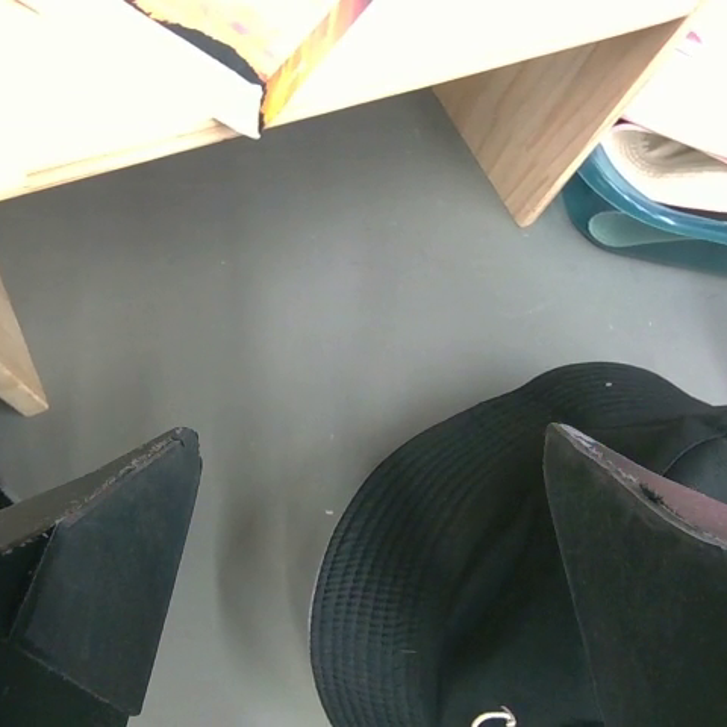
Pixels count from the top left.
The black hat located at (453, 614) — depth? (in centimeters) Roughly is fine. 23 cm.
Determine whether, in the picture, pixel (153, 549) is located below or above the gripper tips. Below.
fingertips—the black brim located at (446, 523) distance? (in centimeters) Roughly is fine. 12 cm.
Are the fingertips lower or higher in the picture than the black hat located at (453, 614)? Higher.
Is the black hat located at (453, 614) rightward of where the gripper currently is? Yep.
